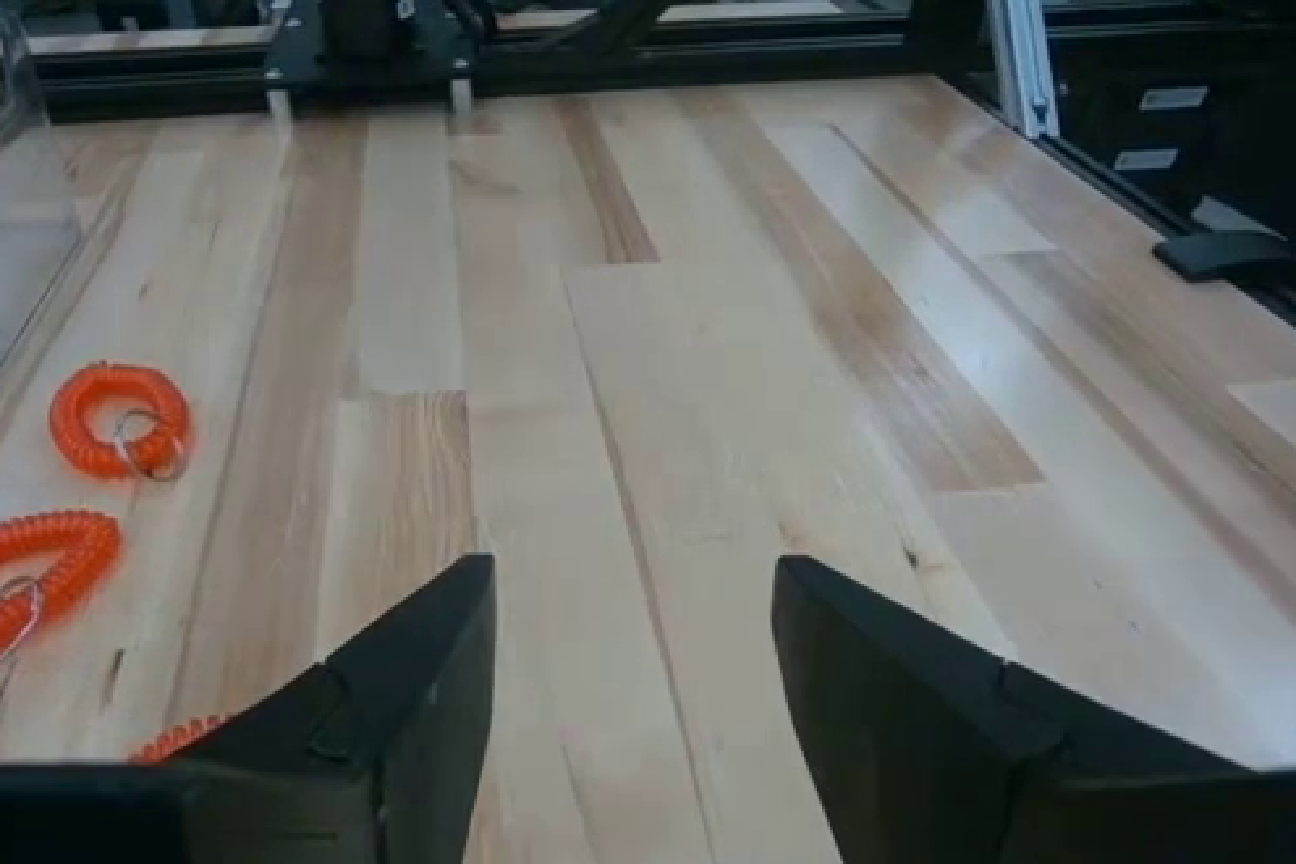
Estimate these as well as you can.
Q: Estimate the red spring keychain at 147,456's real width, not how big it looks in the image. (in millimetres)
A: 46 mm.
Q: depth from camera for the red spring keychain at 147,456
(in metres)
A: 0.268 m.
